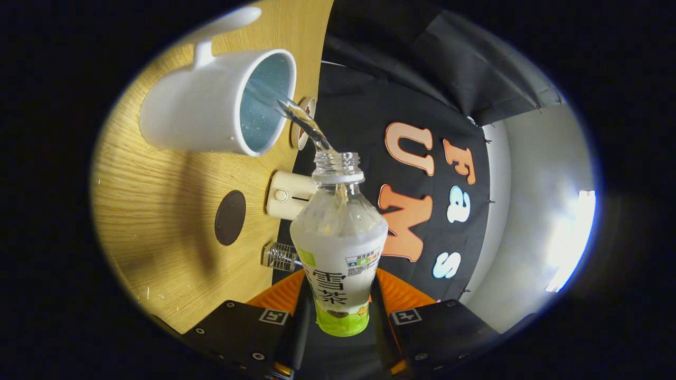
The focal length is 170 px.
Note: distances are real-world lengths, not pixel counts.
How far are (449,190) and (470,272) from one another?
691 mm

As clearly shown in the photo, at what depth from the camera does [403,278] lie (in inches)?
27.18

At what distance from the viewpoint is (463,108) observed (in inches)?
29.89

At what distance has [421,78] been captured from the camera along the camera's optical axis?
2.066 ft

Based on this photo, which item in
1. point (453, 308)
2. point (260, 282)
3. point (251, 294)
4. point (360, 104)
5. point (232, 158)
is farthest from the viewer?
point (360, 104)

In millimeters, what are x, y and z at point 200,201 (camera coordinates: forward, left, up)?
(178, 194, -8)

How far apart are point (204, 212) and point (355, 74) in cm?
92.8

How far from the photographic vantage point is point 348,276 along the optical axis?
3.51 inches

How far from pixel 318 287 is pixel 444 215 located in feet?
2.74

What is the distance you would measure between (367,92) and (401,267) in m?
0.97

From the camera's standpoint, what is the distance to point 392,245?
680 millimetres

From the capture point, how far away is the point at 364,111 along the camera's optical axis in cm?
70.0

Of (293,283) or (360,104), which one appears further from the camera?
(360,104)

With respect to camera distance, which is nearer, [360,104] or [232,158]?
[232,158]

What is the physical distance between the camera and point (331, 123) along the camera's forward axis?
675mm

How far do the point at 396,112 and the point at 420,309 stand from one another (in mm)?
887

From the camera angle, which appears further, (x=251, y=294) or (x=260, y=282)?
(x=260, y=282)

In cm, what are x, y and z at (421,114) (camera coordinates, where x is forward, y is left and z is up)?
(75.7, -42.5, 50.4)

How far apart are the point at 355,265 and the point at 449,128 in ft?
3.51

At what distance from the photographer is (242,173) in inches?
10.99

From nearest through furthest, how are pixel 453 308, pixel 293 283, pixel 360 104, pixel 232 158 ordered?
1. pixel 453 308
2. pixel 293 283
3. pixel 232 158
4. pixel 360 104

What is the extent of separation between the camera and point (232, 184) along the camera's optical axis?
256mm

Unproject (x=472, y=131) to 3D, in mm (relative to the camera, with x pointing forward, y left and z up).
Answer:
(853, -902, 521)
